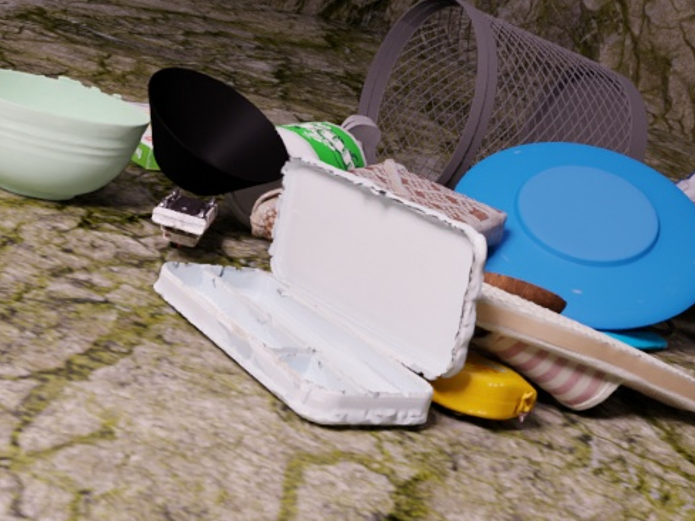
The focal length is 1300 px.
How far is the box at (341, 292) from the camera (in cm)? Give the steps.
Edge pixels: (161, 267), (431, 392)
Real size ~ 17.8 cm
Apparent size = sqrt((431 - 161)**2 + (392 - 267)**2) = 298 px
Distance = focal length * real size / apparent size = 1300 * 17.8 / 298 = 77.7 cm
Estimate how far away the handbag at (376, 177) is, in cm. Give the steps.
Edge pixels: (252, 207), (507, 215)
Real size ~ 19.5 cm
Apparent size = sqrt((507 - 252)**2 + (215 - 207)**2) = 255 px
Distance = focal length * real size / apparent size = 1300 * 19.5 / 255 = 99.4 cm
